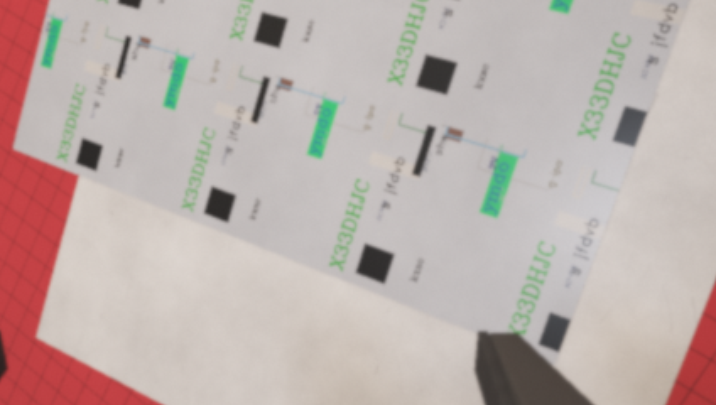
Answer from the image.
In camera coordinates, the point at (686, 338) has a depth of 273 millimeters.
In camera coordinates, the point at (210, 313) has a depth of 353 millimeters.
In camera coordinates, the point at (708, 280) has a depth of 272 millimeters.
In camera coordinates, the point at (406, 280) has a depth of 316 millimeters.
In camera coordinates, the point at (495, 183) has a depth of 304 millimeters.
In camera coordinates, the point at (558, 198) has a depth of 294 millimeters.
